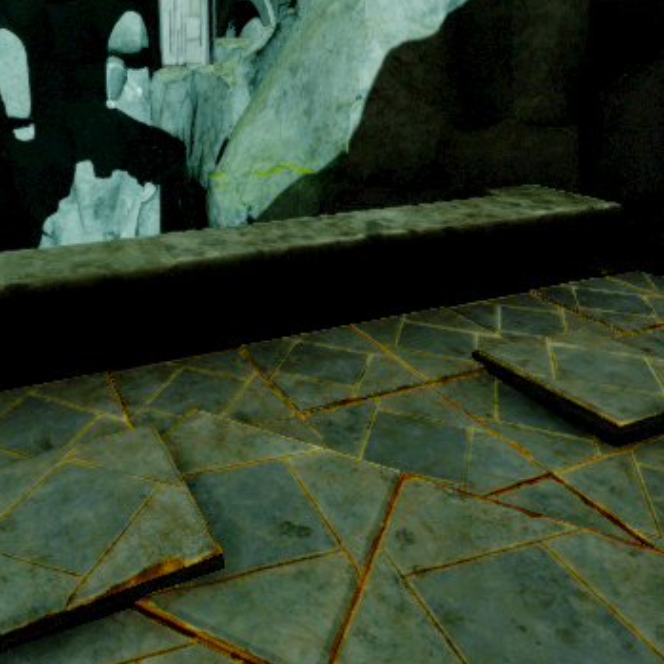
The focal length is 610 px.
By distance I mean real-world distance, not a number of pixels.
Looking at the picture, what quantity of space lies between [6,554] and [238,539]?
949 mm

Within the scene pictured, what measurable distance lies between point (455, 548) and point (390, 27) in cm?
489

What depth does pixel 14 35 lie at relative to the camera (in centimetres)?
1844

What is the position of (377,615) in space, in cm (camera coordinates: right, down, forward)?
(14, 101, 252)

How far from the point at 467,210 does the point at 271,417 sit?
9.14 ft

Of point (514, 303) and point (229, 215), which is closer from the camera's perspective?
point (514, 303)

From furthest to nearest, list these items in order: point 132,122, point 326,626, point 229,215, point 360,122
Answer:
point 132,122, point 229,215, point 360,122, point 326,626

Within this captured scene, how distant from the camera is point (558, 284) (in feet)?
19.8

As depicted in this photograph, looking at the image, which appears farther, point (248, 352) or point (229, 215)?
point (229, 215)

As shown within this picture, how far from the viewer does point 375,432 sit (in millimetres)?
3637

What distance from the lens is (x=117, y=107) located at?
20105mm

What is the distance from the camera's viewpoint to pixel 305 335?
4.63 meters

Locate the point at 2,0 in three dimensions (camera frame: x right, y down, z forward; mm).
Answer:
(-11397, -11474, 18085)

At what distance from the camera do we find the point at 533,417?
3.95m

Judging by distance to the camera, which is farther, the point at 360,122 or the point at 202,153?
the point at 202,153

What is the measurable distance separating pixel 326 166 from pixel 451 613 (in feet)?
14.6

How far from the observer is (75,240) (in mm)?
22016

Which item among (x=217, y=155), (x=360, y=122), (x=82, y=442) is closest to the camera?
(x=82, y=442)

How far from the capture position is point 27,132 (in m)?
20.1

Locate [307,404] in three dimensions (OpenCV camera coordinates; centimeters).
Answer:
(-18, 40, 380)

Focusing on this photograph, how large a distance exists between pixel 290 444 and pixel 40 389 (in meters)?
1.63

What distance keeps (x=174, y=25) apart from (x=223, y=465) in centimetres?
897

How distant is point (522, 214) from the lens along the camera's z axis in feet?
17.6
